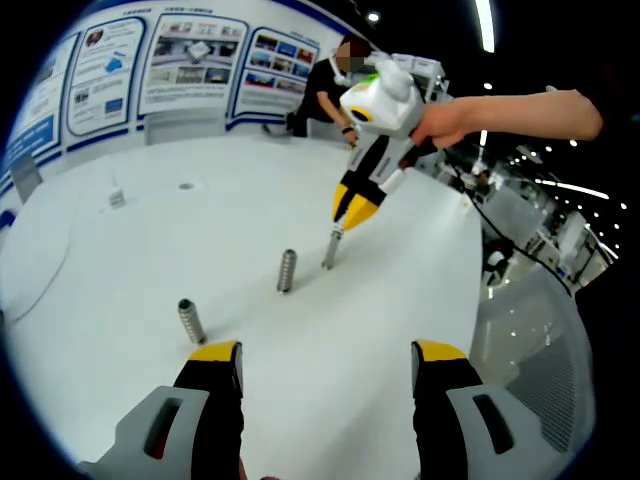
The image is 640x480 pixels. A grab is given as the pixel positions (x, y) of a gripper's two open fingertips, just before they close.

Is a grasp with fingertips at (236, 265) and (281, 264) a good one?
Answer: No

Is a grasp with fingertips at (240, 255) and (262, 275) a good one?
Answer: No

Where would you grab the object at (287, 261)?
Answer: [[266, 267], [307, 279]]

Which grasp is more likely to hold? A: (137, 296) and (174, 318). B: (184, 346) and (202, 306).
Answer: B

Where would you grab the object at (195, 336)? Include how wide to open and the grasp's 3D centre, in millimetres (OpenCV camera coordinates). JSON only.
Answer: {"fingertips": [[176, 320], [211, 331]], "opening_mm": 35, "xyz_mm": [-111, 69, 147]}

